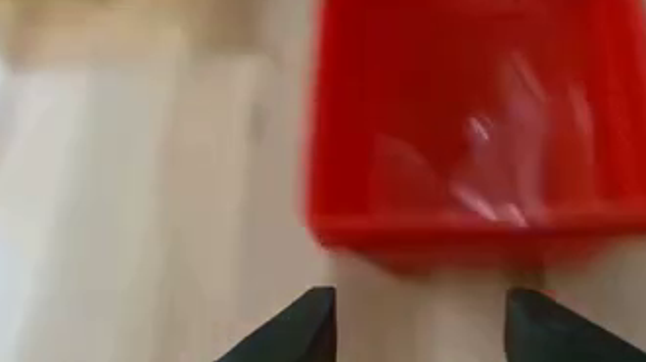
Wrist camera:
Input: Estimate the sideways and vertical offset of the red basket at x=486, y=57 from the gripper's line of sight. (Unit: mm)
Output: 45 mm to the right, then 19 mm up
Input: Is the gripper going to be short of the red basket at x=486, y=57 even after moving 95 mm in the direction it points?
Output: Yes
